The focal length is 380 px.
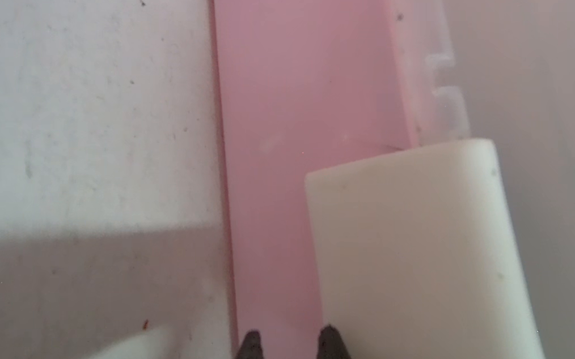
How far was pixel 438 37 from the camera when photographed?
0.292 ft

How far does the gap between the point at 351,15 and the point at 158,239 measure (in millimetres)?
79

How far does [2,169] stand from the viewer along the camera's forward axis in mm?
69

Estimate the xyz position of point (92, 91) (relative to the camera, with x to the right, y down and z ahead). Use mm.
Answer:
(-45, -20, 87)

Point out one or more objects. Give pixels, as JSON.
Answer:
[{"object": "white latch", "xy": [419, 263]}]

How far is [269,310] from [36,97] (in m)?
0.083

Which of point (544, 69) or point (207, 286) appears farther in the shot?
point (207, 286)

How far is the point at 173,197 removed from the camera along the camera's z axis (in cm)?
11.0

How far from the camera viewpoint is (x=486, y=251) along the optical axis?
76 mm

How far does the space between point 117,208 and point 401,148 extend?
0.071m

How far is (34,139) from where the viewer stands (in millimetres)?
75

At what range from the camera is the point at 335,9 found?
0.352ft

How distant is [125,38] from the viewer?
0.320 feet

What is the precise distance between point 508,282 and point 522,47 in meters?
0.051

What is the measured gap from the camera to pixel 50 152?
0.078 m

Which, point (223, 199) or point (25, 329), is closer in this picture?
point (25, 329)

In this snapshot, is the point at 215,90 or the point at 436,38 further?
the point at 215,90

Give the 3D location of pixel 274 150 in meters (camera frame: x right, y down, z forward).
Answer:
(-0.004, -0.009, 0.121)
